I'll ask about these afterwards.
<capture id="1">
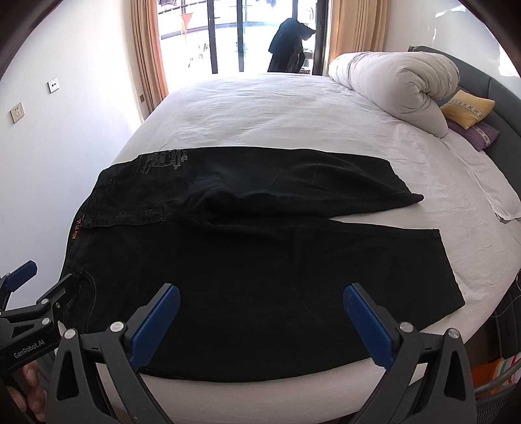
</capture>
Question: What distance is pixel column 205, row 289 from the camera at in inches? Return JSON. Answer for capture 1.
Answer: {"estimate_in": 9.4}

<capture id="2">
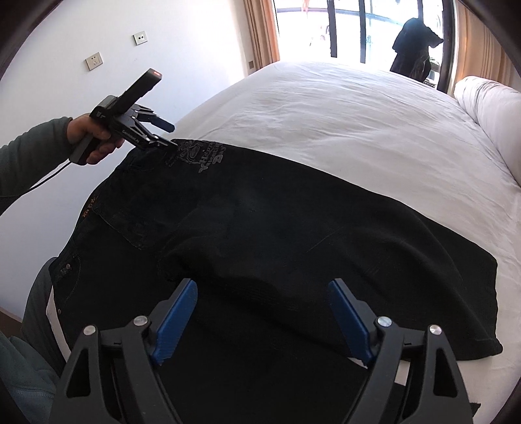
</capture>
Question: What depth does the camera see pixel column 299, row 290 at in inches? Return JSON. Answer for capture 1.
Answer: {"estimate_in": 9.7}

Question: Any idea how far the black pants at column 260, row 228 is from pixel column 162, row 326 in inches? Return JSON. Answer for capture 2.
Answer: {"estimate_in": 6.6}

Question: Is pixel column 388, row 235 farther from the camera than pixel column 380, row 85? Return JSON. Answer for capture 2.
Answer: {"estimate": false}

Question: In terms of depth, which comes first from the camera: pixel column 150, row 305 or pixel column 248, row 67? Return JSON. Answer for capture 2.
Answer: {"estimate": "pixel column 150, row 305"}

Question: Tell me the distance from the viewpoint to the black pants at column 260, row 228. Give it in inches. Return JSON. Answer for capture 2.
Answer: {"estimate_in": 8.9}

